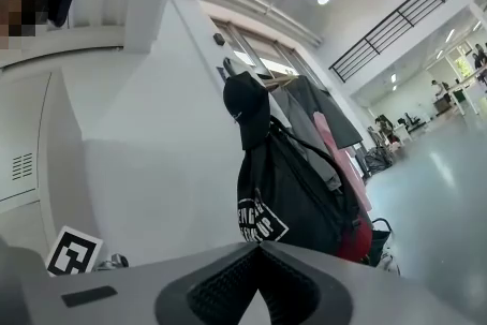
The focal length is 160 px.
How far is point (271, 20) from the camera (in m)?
3.575
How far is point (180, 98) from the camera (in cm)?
107.4
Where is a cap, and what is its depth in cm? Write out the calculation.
Location: (246, 99)
Edge pixels: (233, 115), (269, 101)
Apparent size = sqrt((269 - 233)**2 + (115 - 101)**2) = 39 px
True size ~ 11.2 cm
Distance = focal length * true size / apparent size = 160 * 11.2 / 39 = 45.9 cm
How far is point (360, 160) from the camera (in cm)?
353.5
